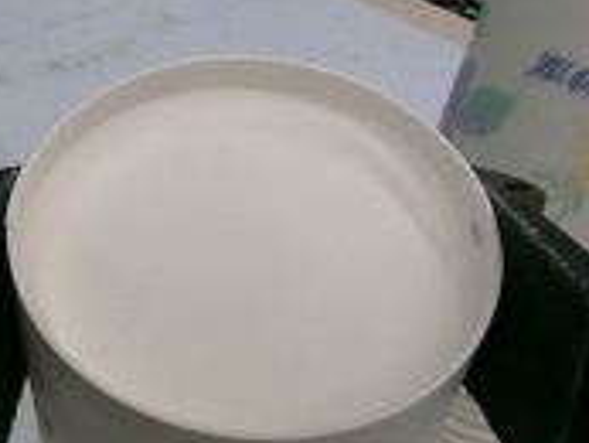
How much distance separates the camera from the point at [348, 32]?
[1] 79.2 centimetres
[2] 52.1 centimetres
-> [2]
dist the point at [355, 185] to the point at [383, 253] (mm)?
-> 9 millimetres
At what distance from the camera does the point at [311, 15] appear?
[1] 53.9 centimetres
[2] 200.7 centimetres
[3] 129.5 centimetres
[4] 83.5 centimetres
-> [1]
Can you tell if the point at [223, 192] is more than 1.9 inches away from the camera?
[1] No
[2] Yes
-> [2]
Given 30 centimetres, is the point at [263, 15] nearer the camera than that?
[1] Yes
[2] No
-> [2]
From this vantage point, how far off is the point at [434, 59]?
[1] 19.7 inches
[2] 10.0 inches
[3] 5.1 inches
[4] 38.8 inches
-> [1]
